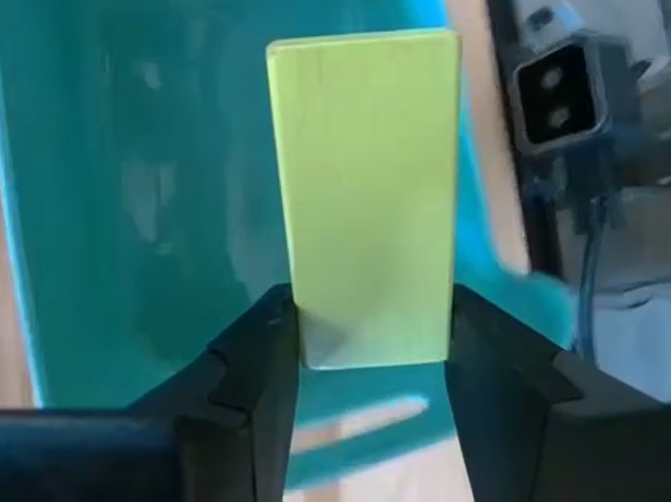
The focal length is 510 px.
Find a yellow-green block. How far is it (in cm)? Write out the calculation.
Location: (363, 194)
Opposite edges: (361, 33), (385, 367)
Apparent span = √((385 − 361)² + (367 − 33)²) = 335 px
Actual span ≈ 6.1 cm
Depth = focal length × actual span ÷ apparent span = 510 × 6.1 ÷ 335 = 9.3 cm
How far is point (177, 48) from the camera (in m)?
0.202
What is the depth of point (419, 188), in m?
0.086
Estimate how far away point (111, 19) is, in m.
0.194
